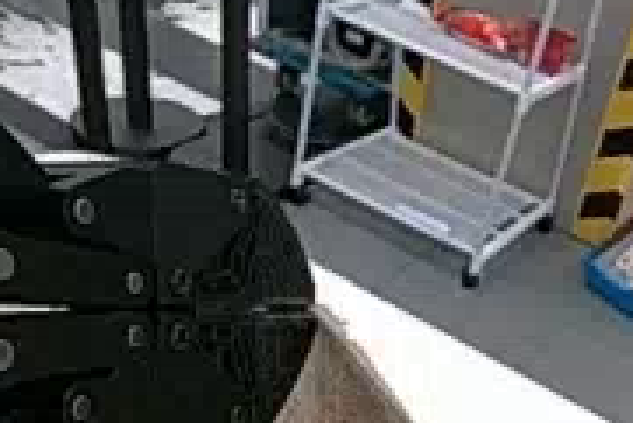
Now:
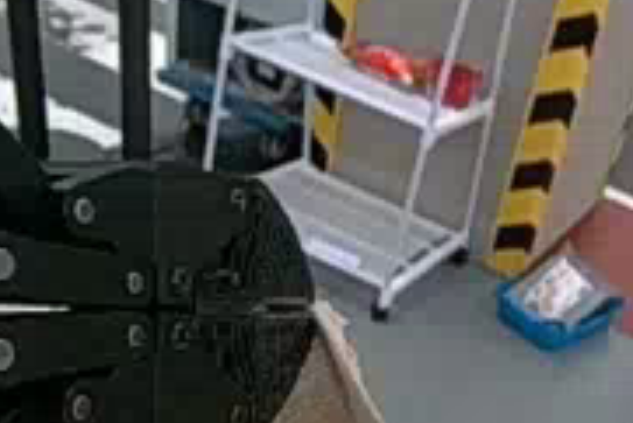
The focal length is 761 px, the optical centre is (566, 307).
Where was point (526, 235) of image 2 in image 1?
[611, 204]
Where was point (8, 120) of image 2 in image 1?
[115, 91]
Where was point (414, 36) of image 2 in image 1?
[503, 2]
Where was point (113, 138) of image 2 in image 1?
[211, 106]
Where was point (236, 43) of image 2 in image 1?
[332, 11]
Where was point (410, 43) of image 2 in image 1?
[503, 9]
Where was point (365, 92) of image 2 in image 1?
[456, 58]
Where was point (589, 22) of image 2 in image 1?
out of view
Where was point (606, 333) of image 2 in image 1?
out of view
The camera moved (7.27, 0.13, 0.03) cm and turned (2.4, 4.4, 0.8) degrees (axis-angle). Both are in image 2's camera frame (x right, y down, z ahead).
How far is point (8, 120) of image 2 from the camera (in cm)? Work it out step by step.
In image 1: (115, 91)
Lens distortion: too large to triangulate
Depth ~ 208.5 cm
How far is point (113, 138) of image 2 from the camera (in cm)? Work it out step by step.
In image 1: (211, 106)
Lens distortion: small
Corrected for the turn = (211, 106) rotated by (-2.4, -4.4, -0.8) degrees = (138, 138)
Shift in x = 138 - 113 = 25 px
Pixels from centre = 138 - 566 = -428 px
Depth = (focal length * move right - pixels from centre * move ahead) / shift = (761 * 7.27 - (-428) * 0.03) / 25 = (5532.47 - (-12.84)) / 25 = 5545.31 / 25 = 221.8 cm
